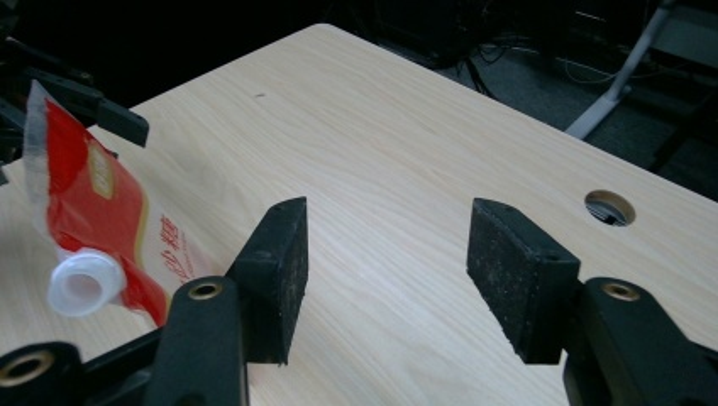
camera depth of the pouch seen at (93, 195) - 17.7 centimeters.
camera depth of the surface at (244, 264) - 6.9 centimeters.
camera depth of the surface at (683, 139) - 95.0 centimeters.
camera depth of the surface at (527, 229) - 8.3 centimeters.
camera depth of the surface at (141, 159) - 44.2 centimeters.
